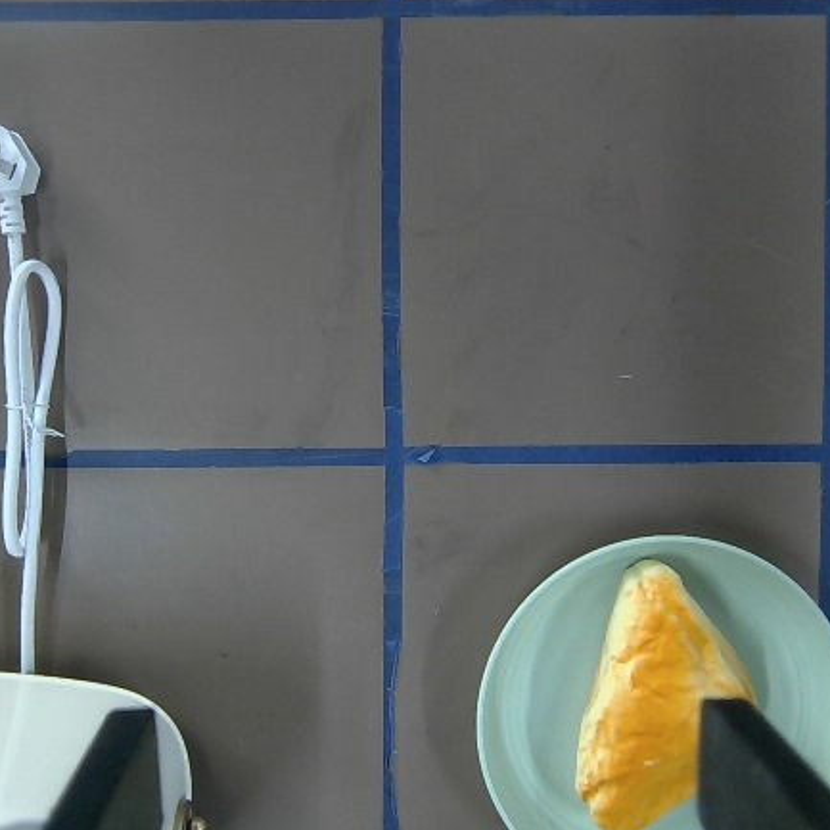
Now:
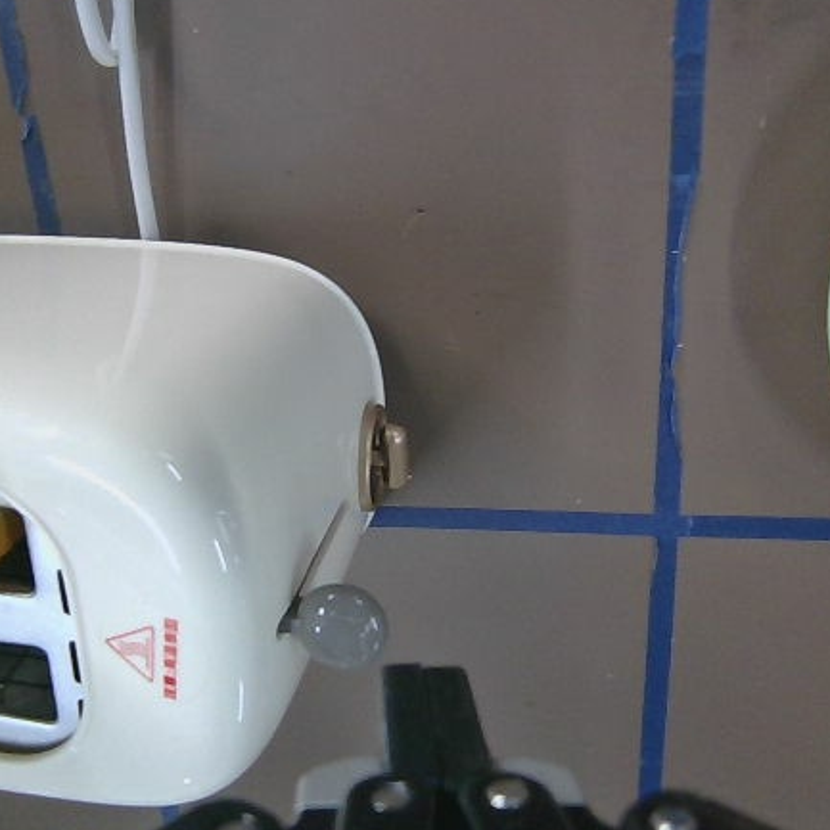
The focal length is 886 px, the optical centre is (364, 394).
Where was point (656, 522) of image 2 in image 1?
out of view
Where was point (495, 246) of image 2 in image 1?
[274, 681]
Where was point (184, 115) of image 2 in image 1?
[64, 585]
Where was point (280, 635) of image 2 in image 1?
out of view
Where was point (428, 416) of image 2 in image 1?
[222, 802]
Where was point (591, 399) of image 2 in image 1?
[338, 789]
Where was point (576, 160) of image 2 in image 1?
[326, 628]
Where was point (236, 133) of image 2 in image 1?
[100, 598]
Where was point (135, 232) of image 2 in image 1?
[16, 665]
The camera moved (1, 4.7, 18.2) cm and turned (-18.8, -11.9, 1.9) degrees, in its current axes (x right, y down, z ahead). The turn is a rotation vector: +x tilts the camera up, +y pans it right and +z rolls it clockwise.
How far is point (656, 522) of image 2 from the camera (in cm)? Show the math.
In image 1: out of view, so can't triangulate
Depth ~ 35.3 cm
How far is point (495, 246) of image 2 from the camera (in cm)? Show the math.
In image 1: (274, 681)
Lens distortion: small
Without the rotation = (274, 681) rotated by (18.8, 11.9, -1.9) degrees = (465, 380)
Shift in y = 380 - 246 = 134 px
Pixels from centre = 380 - 394 = -14 px
Depth = (focal length * move down - pixels from centre * move ahead) / shift = (886 * 4.7 - (-14) * 18.2) / 134 = (4164.2 - (-254.8)) / 134 = 4419 / 134 = 33.0 cm
